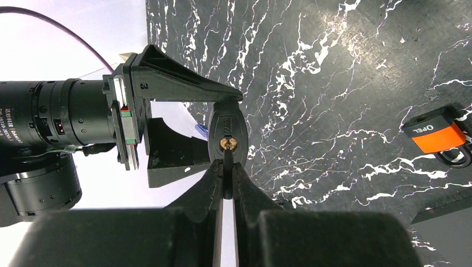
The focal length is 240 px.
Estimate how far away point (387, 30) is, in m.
0.27
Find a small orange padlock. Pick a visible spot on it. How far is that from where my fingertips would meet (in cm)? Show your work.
Where the fingertips would meet: at (227, 164), depth ~ 14.9 cm
Small orange padlock: at (436, 134), depth ~ 26.7 cm
Forward = object depth - fingertip depth = 26.7 - 14.9 = 11.8 cm
Right of the fingertips ~ 23.3 cm
Down from the fingertips ~ -1.9 cm
Straight-line distance = sqrt(forward**2 + right**2 + down**2) = sqrt(11.8**2 + 23.3**2 + (-1.9)**2) = 26.2 cm
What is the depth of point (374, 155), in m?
0.37
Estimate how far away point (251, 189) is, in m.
0.09
